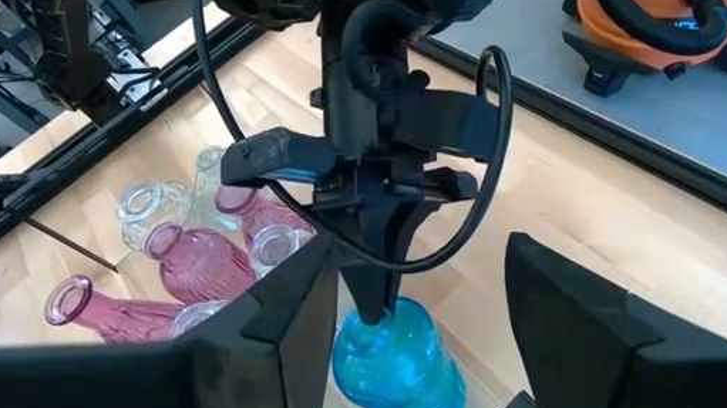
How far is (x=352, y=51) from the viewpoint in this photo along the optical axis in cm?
25.2

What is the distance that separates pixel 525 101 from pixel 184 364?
1.709ft

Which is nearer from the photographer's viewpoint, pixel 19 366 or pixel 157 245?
pixel 19 366

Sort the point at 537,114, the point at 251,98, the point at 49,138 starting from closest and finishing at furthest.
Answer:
the point at 537,114 → the point at 251,98 → the point at 49,138

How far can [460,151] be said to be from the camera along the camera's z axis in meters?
0.24

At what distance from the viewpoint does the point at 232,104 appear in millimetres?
679

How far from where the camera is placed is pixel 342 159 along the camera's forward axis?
0.835 ft

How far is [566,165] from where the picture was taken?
457mm

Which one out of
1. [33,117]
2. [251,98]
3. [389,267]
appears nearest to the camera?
[389,267]

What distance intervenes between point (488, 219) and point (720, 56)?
4.424ft

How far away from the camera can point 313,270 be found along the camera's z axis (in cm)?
8.8

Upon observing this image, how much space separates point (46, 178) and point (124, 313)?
445 millimetres

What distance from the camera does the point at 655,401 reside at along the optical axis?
0.06m

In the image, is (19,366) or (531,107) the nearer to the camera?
(19,366)

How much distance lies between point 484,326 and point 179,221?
284mm

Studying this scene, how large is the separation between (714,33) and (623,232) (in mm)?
952

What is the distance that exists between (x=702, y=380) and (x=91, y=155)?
2.578 ft

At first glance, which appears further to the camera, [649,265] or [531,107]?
[531,107]

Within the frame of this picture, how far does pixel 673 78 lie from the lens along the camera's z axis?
136.5cm

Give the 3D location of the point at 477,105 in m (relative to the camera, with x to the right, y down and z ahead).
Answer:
(0.061, -0.052, 0.242)

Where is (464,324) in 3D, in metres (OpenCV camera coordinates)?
(0.089, 0.106, 0.411)

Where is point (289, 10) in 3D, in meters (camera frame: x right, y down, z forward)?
(-0.044, -0.115, 0.269)

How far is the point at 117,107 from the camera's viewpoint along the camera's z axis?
2.254ft
